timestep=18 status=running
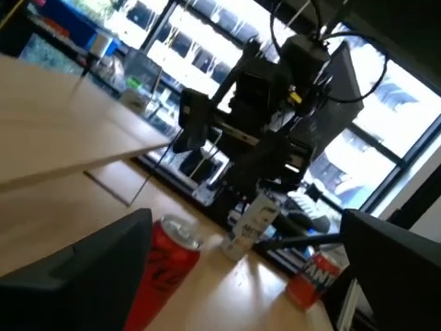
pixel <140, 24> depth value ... 11 feet
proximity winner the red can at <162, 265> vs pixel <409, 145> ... the red can at <162, 265>
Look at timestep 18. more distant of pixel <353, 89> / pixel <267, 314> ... pixel <353, 89>
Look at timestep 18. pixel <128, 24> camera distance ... 11 feet
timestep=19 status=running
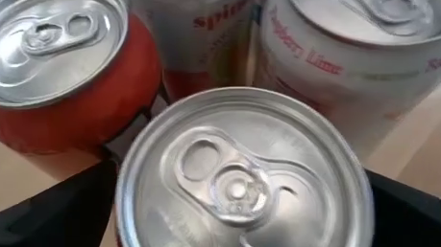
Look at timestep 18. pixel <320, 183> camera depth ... 12 feet
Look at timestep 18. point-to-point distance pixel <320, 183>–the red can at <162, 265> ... 12 feet
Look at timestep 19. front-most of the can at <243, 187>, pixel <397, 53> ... the can at <243, 187>
